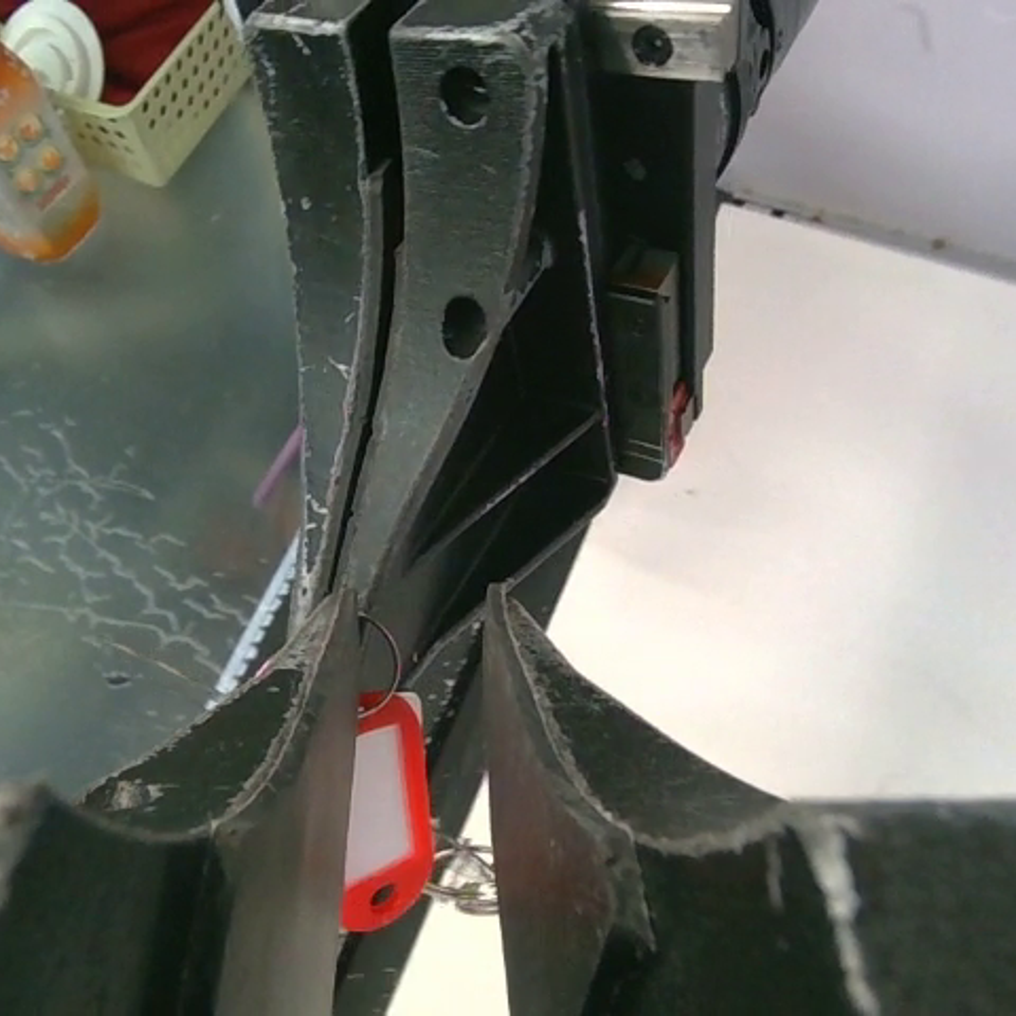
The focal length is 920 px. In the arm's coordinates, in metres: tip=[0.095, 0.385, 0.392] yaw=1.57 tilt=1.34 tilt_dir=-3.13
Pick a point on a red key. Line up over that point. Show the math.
Red key: at (384, 801)
Spot straight below the gripper: (431, 650)
Gap right in the image ~ -0.008 m
Gap up in the image ~ -0.026 m
Image right, in the arm's axes = (cos(yaw), sin(yaw)) = (cos(1.57), sin(1.57)) = (0.001, 1.000)
Image up, in the arm's axes = (-sin(yaw), cos(yaw)) = (-1.000, 0.001)
Move = gap right * image right + gap up * image up = -0.008 * (0.001, 1.000) + (-0.026) * (-1.000, 0.001) = (0.026, -0.008) m
Goal = tip + move = (0.095, 0.385) + (0.026, -0.008) = (0.121, 0.377) m
Distance to move = sqrt(0.026**2 + (-0.008)**2) = 0.027 m
Lined up to begin with (within 0.02 m)? 0.027 >= 0.02, so no
